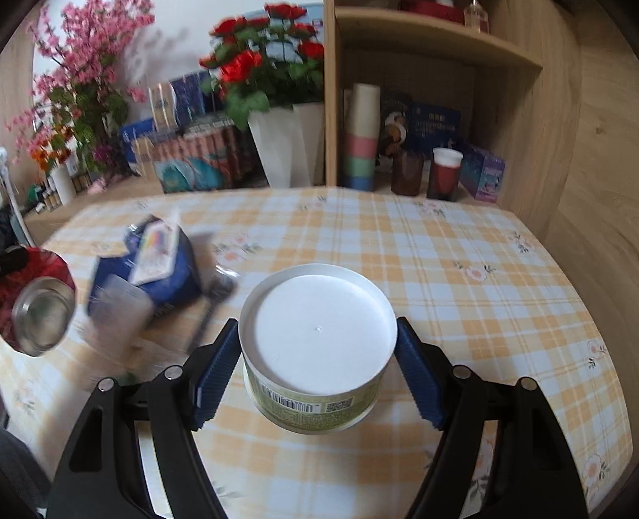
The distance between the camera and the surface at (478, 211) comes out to 424mm.
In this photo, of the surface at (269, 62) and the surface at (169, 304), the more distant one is the surface at (269, 62).
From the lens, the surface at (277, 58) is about 361mm away.
